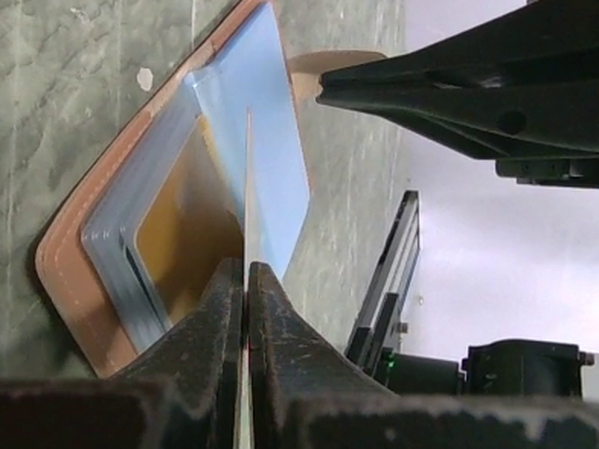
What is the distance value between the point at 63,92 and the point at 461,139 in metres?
0.165

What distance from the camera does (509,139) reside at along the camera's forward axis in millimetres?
225

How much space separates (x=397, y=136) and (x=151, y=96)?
17.03 inches

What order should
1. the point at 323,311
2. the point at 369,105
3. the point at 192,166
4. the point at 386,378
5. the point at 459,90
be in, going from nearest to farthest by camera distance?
the point at 192,166 → the point at 459,90 → the point at 369,105 → the point at 323,311 → the point at 386,378

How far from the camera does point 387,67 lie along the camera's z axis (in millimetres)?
224

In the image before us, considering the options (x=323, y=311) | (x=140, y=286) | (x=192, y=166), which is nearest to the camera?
(x=140, y=286)

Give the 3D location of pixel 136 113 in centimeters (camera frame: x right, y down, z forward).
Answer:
(-4.4, -3.0, 15.8)

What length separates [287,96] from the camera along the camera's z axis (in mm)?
238

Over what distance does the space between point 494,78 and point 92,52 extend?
0.138 meters

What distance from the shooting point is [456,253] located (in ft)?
2.455

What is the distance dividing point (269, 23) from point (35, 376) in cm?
15.0

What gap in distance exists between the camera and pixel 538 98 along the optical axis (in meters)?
0.191

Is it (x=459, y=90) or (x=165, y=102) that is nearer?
(x=165, y=102)

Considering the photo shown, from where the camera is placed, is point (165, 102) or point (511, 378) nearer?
point (165, 102)

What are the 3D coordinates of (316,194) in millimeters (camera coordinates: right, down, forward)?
(9, -17, 322)

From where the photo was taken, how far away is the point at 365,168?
44.1cm

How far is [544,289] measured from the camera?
73.4cm

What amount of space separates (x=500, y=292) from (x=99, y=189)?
0.688 m

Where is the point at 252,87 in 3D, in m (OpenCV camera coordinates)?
(-0.017, -0.048, 0.206)

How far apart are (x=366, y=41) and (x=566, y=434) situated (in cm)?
41.7

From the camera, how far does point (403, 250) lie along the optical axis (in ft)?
2.106

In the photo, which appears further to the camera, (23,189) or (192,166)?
(192,166)

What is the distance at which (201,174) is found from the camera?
0.168m
